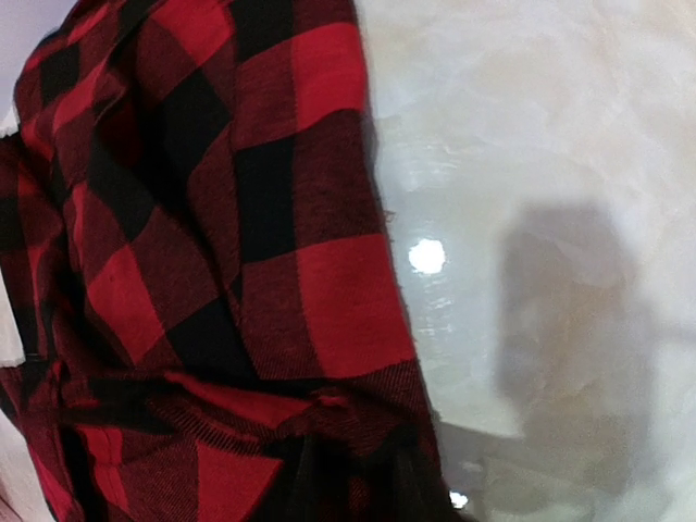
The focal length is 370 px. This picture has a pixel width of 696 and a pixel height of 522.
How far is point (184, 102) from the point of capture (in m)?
0.125

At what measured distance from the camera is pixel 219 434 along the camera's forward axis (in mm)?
98

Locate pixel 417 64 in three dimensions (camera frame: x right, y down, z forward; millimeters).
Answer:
(21, -62, 106)

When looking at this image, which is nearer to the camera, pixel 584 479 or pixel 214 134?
pixel 584 479

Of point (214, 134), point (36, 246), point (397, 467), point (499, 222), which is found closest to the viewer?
point (397, 467)

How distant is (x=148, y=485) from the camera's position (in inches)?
4.04

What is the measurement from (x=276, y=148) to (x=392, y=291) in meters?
0.055

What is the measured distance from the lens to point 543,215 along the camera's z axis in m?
0.092

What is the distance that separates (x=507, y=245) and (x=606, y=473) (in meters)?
0.078

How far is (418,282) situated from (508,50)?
7.8 cm

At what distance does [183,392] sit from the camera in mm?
109

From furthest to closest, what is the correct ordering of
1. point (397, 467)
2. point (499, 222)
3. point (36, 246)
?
1. point (36, 246)
2. point (499, 222)
3. point (397, 467)

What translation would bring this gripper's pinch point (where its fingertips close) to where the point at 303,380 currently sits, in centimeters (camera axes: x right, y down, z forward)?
(-1.4, -1.8, 0.9)

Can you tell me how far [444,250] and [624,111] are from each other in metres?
0.071

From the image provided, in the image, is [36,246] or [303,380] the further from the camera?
[36,246]

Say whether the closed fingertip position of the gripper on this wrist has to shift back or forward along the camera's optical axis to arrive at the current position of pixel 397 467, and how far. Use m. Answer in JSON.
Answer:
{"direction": "back", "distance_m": 0.018}

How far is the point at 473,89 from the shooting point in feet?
0.327

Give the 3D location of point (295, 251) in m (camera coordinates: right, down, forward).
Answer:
(-0.015, -0.002, 0.102)

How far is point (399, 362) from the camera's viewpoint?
9.7 centimetres

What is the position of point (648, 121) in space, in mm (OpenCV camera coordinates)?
(88, -41, 80)

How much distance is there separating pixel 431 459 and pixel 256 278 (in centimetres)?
7.5

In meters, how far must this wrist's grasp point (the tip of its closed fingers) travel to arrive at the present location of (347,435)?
0.009

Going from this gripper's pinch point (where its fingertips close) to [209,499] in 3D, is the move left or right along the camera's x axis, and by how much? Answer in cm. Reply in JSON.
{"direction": "left", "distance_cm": 4.5}

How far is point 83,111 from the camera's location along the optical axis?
140 millimetres

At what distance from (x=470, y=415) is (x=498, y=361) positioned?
18 mm

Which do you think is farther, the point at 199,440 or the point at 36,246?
the point at 36,246

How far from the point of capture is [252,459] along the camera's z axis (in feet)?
0.303
